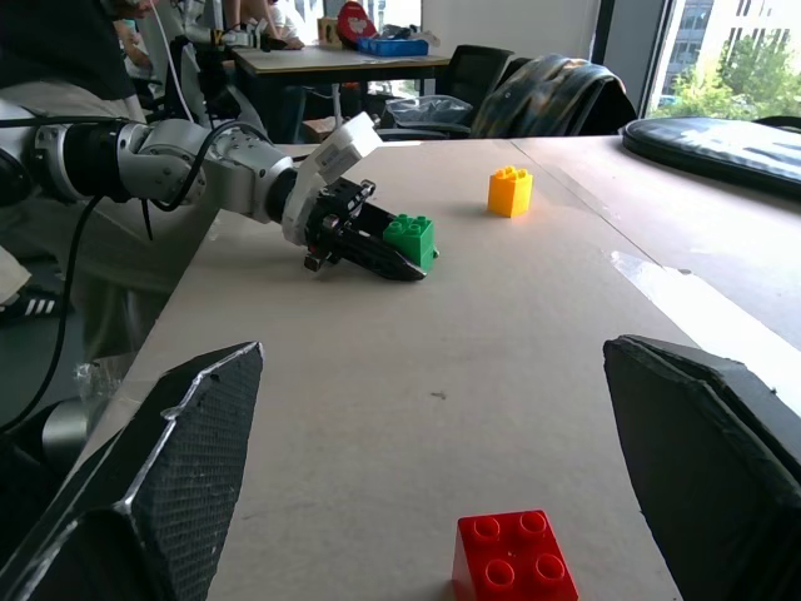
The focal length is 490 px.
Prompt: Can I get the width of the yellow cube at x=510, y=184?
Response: 4.0cm

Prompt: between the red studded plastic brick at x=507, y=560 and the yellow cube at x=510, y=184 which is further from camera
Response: the yellow cube

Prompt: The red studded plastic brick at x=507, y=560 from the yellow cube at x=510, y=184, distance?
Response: 38.4cm

